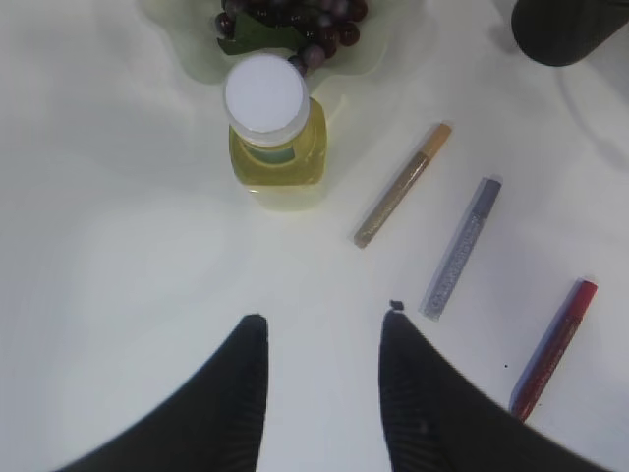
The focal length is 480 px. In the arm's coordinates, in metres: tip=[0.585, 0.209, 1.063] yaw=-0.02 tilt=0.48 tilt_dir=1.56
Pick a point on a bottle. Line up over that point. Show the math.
Bottle: at (278, 135)
Spot straight below the gripper: (320, 294)
Gap right in the picture: about -0.022 m
Gap up in the picture: about 0.084 m
Picture right, in the arm's axes = (cos(yaw), sin(yaw)) = (cos(-0.02), sin(-0.02)) = (1.000, -0.020)
Picture up, in the arm's axes = (-sin(yaw), cos(yaw)) = (0.020, 1.000)
Move = gap right * picture right + gap up * picture up = -0.022 * (1.000, -0.020) + 0.084 * (0.020, 1.000) = (-0.020, 0.084) m
New position = tip + move = (0.585, 0.209) + (-0.020, 0.084) = (0.565, 0.293) m
Distance to move = sqrt((-0.020)^2 + 0.084^2) = 0.086 m
Lined up to begin with (within 0.02 m)? 0.086 >= 0.02, so no
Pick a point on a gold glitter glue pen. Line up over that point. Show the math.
Gold glitter glue pen: at (420, 161)
Spot straight below the gripper: (320, 294)
Gap right in the picture: about 0.085 m
Gap up in the picture: about 0.115 m
Picture right, in the arm's axes = (cos(yaw), sin(yaw)) = (cos(-0.02), sin(-0.02)) = (1.000, -0.020)
Picture up, in the arm's axes = (-sin(yaw), cos(yaw)) = (0.020, 1.000)
Move = gap right * picture right + gap up * picture up = 0.085 * (1.000, -0.020) + 0.115 * (0.020, 1.000) = (0.087, 0.113) m
New position = tip + move = (0.585, 0.209) + (0.087, 0.113) = (0.672, 0.322) m
Distance to move = sqrt(0.087^2 + 0.113^2) = 0.143 m
Lined up to begin with (within 0.02 m)? 0.143 >= 0.02, so no
